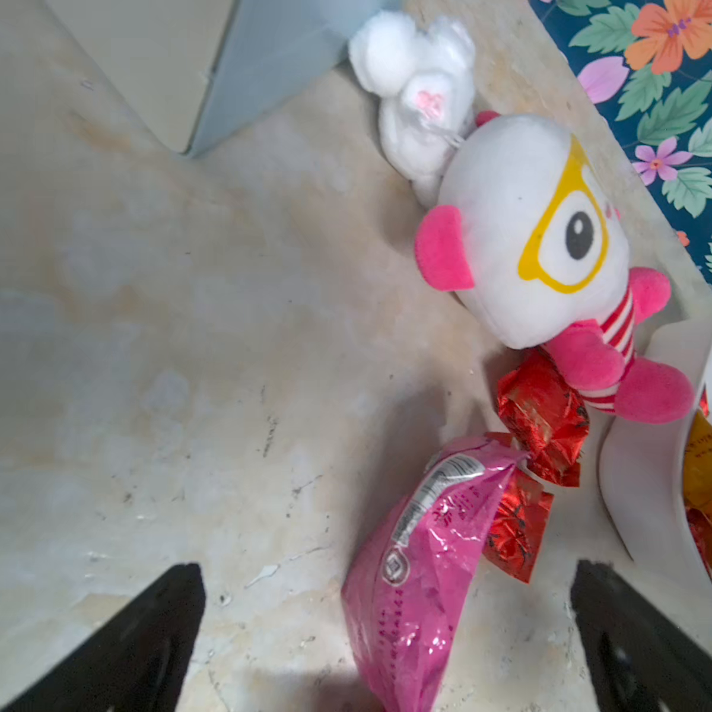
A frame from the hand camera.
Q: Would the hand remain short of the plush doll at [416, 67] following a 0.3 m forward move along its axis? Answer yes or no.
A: no
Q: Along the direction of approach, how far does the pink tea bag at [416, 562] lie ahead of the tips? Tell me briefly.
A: 0.052 m or so.
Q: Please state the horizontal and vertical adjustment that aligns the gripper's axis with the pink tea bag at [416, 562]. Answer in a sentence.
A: Move 0.008 m right and 0.061 m down.
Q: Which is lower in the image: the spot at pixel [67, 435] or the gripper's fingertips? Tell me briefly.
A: In the image, the gripper's fingertips appear lower than the spot at pixel [67, 435].
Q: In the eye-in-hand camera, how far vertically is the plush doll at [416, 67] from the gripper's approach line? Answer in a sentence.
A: Moving 0.118 m up aligns it.
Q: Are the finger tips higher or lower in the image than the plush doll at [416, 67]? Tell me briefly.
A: In the image, the finger tips appear lower than the plush doll at [416, 67].
